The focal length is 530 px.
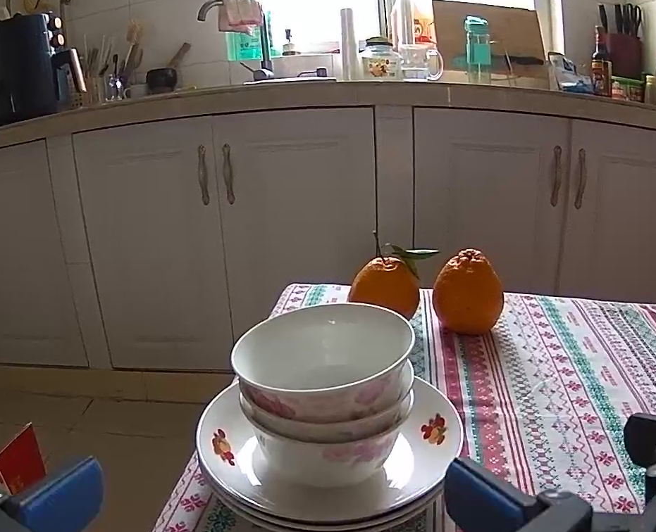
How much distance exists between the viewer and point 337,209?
122.7cm

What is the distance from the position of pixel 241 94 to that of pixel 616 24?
1244 millimetres

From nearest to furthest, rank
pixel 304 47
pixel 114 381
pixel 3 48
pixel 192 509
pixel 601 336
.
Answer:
pixel 192 509, pixel 601 336, pixel 3 48, pixel 114 381, pixel 304 47

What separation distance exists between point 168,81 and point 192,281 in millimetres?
713

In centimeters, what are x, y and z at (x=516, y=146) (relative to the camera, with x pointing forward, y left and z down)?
(114.7, -43.7, -28.6)

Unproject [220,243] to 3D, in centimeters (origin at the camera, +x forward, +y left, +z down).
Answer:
(126.8, 26.0, -5.7)

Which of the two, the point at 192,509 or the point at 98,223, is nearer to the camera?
the point at 192,509

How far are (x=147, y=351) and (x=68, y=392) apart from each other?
33.3 cm

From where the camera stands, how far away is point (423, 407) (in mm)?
380

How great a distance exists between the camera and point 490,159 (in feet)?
3.816

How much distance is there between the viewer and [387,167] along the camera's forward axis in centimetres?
118.7

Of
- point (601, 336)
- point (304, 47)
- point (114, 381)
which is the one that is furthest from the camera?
point (304, 47)

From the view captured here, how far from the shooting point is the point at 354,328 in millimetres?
348

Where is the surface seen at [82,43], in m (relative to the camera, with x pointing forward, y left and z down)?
(1.551, 0.809, -0.796)

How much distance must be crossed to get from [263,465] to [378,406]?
107mm

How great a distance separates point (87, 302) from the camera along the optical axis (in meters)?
1.341

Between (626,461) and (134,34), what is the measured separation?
1708 mm

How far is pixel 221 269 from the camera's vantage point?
129.0 cm

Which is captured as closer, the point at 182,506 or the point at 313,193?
the point at 182,506

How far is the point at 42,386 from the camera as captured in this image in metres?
1.433

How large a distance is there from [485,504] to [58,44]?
4.948 ft

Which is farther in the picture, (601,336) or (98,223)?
(98,223)

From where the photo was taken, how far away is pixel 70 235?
127.7 centimetres
